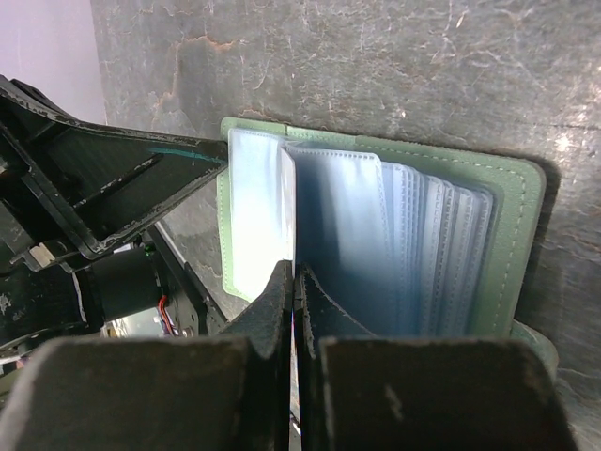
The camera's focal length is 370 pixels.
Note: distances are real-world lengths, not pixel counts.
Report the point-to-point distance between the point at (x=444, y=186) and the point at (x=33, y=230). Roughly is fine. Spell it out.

Eighteen centimetres

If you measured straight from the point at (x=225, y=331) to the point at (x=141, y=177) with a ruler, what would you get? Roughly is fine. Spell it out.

Thirteen centimetres

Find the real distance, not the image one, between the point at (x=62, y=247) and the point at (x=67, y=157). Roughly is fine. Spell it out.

Five centimetres

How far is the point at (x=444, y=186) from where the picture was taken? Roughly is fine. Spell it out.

Ten centimetres

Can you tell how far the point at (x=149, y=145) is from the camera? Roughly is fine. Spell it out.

Eighteen centimetres

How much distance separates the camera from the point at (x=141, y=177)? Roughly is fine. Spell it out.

Eighteen centimetres

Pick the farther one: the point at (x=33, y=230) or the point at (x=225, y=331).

The point at (x=33, y=230)

